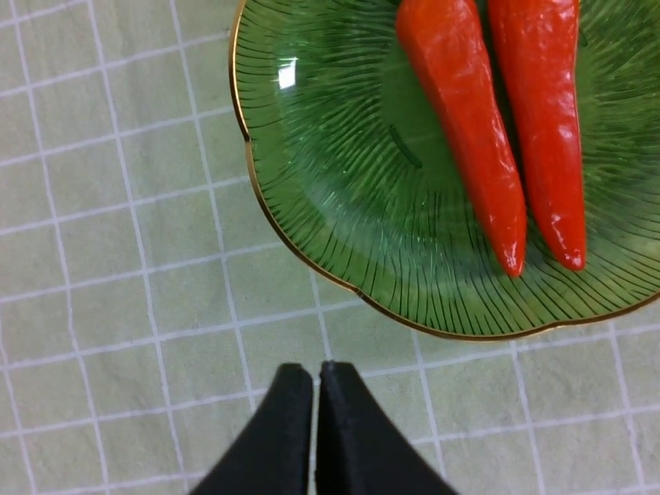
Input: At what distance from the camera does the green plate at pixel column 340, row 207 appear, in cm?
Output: around 32.4 cm
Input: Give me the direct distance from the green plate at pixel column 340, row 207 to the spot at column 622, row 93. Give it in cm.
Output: around 14.9 cm
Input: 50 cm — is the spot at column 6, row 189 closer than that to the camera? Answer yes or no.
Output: yes
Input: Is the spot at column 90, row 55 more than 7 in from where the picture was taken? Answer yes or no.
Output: yes
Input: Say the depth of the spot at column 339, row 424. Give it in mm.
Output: around 91 mm
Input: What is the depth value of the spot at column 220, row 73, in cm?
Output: around 34.2 cm
